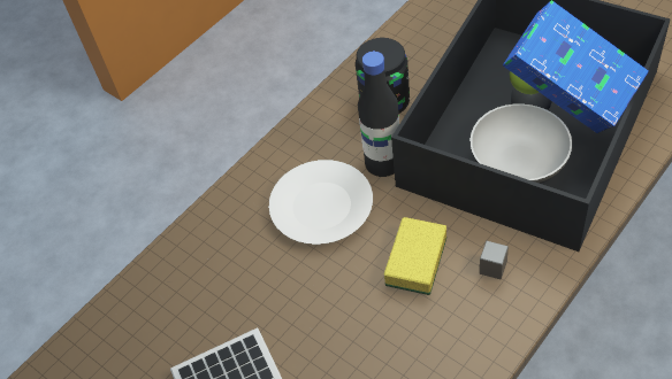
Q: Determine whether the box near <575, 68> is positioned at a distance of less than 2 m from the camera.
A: yes
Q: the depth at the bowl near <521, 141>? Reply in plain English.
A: Maybe 1.41 m.
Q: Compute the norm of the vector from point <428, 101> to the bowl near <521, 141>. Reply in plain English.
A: Around 0.17 m.
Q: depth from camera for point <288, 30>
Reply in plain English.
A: It's about 2.55 m away.
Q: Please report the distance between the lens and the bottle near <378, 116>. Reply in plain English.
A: 1.29 m from the camera.
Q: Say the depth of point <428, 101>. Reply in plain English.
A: I'd say 1.38 m.
